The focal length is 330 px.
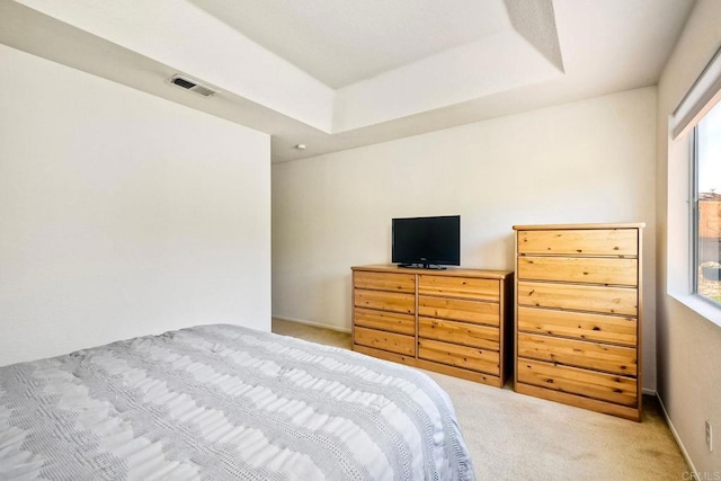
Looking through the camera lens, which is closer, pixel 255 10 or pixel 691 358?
pixel 691 358

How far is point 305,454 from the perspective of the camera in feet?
2.89

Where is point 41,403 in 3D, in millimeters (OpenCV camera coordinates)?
(-1137, 581, 1159)

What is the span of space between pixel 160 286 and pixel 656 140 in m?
4.28

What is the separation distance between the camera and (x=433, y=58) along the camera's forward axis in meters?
2.90

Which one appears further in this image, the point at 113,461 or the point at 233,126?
the point at 233,126

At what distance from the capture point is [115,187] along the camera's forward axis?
2.55 meters

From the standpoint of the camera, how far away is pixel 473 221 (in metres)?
3.43

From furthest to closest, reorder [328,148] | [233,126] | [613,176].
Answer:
[328,148], [233,126], [613,176]

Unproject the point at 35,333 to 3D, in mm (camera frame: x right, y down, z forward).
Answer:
(-2158, 621, 2162)

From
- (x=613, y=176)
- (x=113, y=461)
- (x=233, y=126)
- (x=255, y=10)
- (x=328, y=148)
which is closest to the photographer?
(x=113, y=461)

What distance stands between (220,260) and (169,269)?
20.1 inches

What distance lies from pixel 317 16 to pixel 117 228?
223cm

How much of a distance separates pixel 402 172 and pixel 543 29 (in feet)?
6.40

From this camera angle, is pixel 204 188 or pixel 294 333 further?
pixel 294 333

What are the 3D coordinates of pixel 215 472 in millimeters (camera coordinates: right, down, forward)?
(-363, 581, 816)

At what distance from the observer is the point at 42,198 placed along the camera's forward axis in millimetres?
2205

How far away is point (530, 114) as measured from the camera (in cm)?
312

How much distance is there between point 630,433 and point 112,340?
3719 mm

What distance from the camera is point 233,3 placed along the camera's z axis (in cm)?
226

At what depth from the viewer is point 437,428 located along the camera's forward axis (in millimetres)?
1200

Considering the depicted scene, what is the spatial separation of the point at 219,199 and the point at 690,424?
12.7ft

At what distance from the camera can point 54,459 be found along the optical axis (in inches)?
34.3
